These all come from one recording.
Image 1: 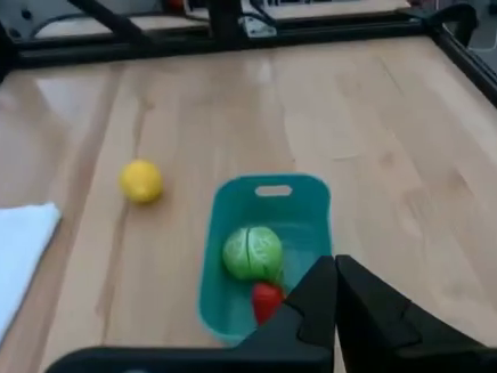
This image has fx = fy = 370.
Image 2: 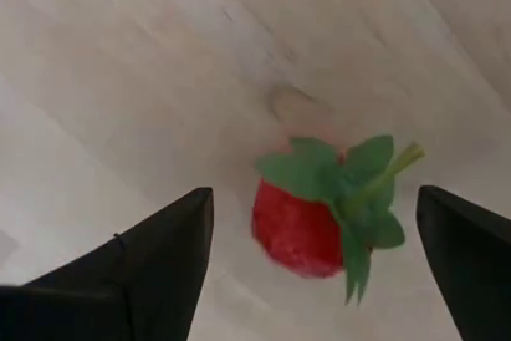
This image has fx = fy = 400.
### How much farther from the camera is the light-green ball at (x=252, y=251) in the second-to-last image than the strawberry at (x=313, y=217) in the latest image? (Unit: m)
0.214

